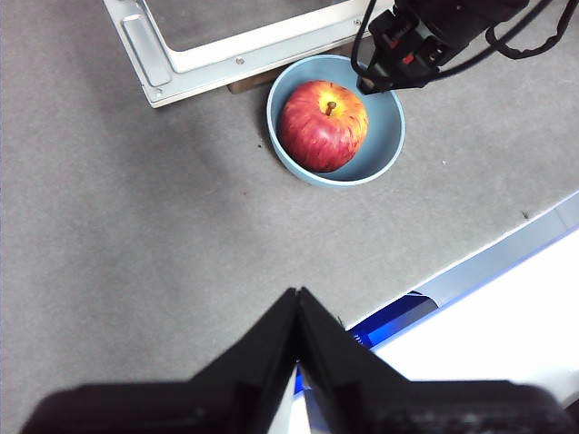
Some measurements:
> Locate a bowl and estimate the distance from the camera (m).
(x=385, y=149), 0.356 metres
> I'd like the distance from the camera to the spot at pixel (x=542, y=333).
0.396 metres
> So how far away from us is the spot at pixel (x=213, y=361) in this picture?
0.087 metres
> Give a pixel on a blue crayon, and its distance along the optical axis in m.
I can't spot any blue crayon.
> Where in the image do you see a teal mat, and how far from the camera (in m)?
There isn't a teal mat in this view.
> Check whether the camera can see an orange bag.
no
